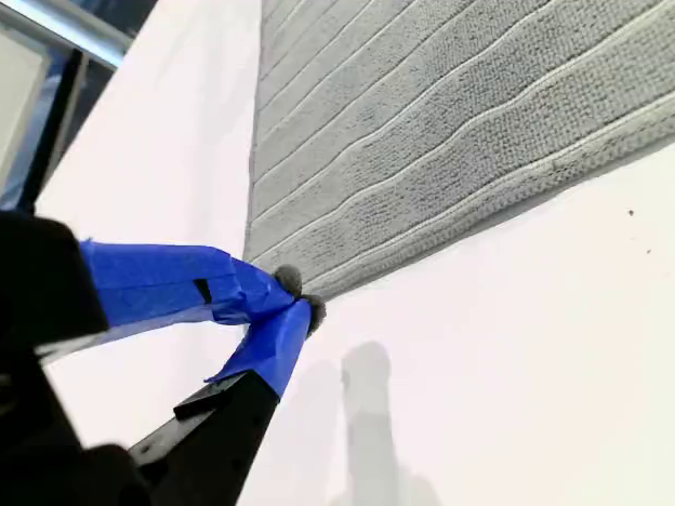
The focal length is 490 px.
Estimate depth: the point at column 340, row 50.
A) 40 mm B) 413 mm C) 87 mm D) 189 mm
D
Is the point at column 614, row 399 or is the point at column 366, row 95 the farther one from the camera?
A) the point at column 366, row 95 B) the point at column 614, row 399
A
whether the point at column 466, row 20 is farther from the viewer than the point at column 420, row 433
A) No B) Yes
B
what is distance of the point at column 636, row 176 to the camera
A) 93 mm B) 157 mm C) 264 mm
A
